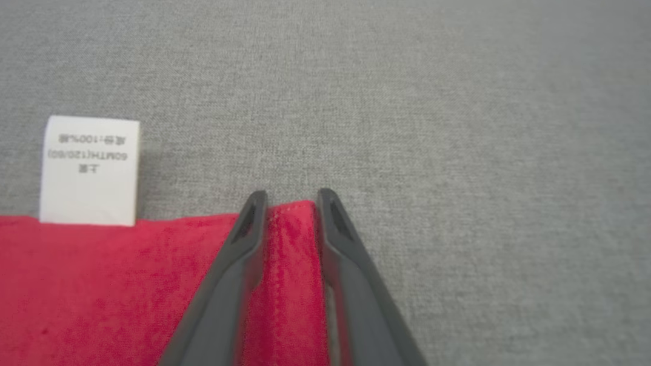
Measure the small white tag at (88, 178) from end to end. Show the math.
Physical size ≈ 3.1 cm
Endpoints: (86, 223), (93, 118)
Apparent size = √((93 − 86)² + (223 − 118)²) = 105 px
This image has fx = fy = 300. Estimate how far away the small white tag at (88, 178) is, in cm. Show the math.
Depth = focal length × physical size ÷ apparent size = 300 × 3.1 ÷ 105 = 8.9 cm
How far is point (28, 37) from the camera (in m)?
0.16
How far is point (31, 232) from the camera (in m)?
0.09
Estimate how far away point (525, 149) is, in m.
0.11
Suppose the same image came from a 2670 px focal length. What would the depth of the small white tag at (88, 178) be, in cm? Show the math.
Depth = focal length × physical size ÷ apparent size = 2670 × 3.1 ÷ 105 = 78.8 cm
